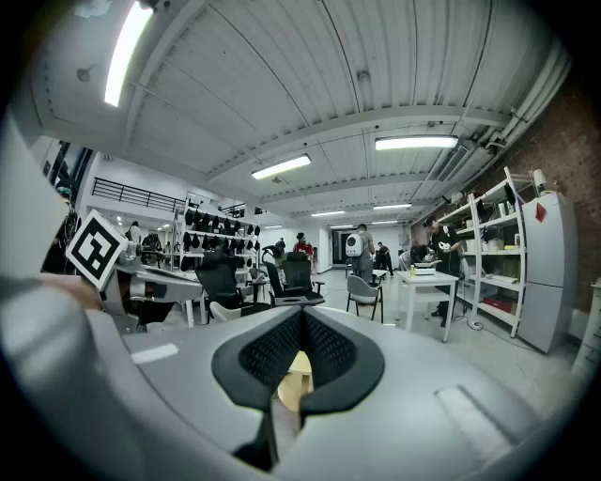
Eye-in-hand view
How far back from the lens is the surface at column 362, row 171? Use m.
The camera is 2.864 meters from the surface at column 362, row 171.
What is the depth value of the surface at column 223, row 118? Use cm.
Maybe 145.9 centimeters.
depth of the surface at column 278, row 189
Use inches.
The depth is 153.4 inches.
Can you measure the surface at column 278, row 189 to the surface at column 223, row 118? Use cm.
248.2 centimeters or so.
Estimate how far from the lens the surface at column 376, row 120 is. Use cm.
I'd estimate 132.8 centimeters.
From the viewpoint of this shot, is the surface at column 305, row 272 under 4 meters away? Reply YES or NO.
YES.
